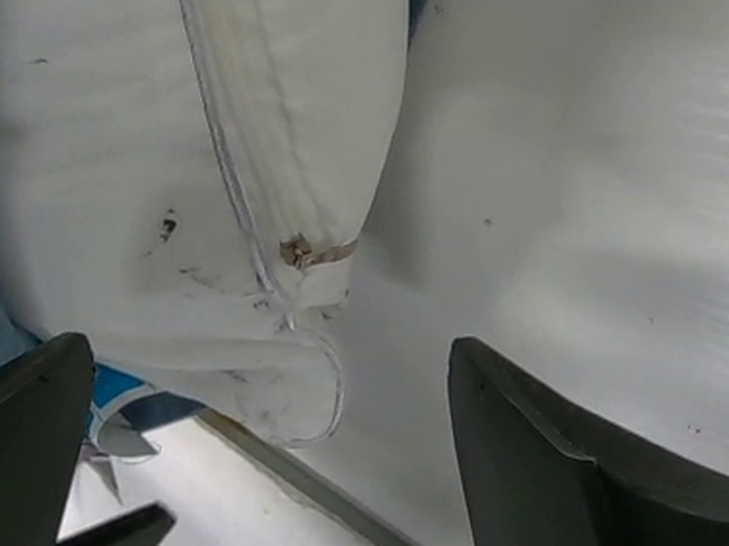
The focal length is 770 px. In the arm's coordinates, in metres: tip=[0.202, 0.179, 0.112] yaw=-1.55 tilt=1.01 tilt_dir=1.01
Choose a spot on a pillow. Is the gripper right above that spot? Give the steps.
Pillow: pixel (47, 84)
Going straight down, the gripper lands at: (556, 245)
Gap right in the picture ≈ -0.038 m
Gap up in the picture ≈ 0.049 m
Picture right, in the arm's axes = (cos(yaw), sin(yaw)) = (cos(-1.55), sin(-1.55)) = (0.021, -1.000)
Picture up, in the arm's axes = (-sin(yaw), cos(yaw)) = (1.000, 0.021)
Move = gap right × picture right + gap up × picture up = -0.038 × (0.021, -1.000) + 0.049 × (1.000, 0.021) = (0.048, 0.039) m
Goal = tip + move = (0.202, 0.179) + (0.048, 0.039) = (0.250, 0.218) m
Length of the move = √(0.048² + 0.039²) = 0.062 m
Lined up (within 0.02 m)? 0.062 ≥ 0.02, so no
